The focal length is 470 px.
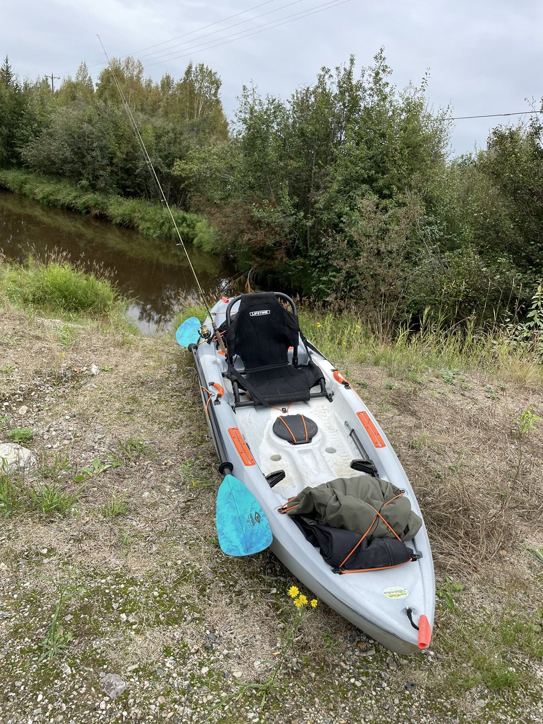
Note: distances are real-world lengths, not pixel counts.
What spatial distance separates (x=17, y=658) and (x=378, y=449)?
2.27 m

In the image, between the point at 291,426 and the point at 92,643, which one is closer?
the point at 92,643

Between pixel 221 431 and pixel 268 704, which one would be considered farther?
pixel 221 431

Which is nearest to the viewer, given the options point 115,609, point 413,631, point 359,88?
point 413,631

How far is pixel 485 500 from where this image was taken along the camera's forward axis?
10.6ft

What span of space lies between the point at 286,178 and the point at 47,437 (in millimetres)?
9409

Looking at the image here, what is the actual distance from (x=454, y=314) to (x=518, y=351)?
2.28 metres

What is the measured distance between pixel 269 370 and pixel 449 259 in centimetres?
558

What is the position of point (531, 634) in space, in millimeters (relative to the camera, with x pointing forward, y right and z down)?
(2436, 1345, 1407)

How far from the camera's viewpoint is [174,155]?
18.8 m

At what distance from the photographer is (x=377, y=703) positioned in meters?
2.12

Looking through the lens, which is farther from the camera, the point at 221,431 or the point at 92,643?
the point at 221,431

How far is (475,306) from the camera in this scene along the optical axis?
7.49 m

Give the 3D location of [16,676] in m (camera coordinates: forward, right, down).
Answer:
(2.12, -1.15, 1.41)

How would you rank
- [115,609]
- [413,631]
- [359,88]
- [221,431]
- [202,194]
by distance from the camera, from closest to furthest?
[413,631] < [115,609] < [221,431] < [359,88] < [202,194]

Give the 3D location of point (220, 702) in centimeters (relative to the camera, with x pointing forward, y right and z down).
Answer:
(209, -23, 151)

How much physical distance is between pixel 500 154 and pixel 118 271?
9151mm

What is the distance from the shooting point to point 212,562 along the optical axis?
2807 millimetres

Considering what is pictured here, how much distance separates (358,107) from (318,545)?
10935mm

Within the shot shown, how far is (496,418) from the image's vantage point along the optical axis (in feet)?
14.4

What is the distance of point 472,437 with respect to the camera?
160 inches

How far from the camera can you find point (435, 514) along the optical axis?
3100 mm

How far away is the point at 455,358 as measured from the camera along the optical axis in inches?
220
